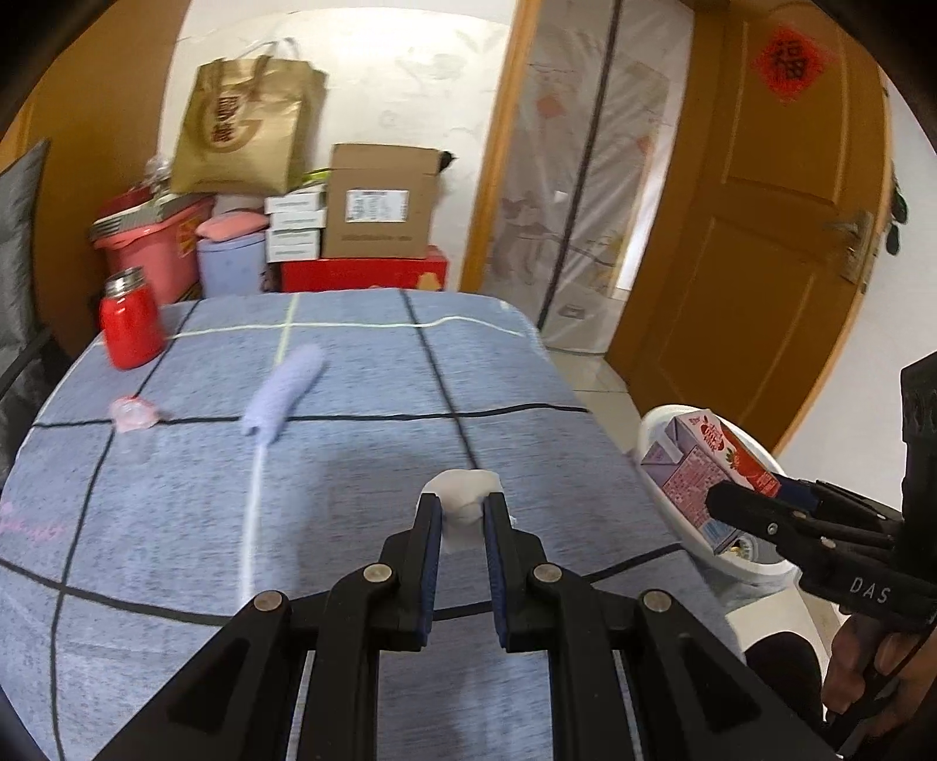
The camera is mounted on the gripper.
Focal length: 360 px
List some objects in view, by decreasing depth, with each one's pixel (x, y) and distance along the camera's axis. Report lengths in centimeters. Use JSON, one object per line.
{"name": "brown cardboard box", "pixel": [382, 199], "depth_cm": 67.3}
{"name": "light purple container", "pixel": [237, 266], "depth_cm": 64.0}
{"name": "pink drink carton", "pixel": [702, 428], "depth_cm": 16.4}
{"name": "pink drink carton", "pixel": [686, 478], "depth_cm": 15.6}

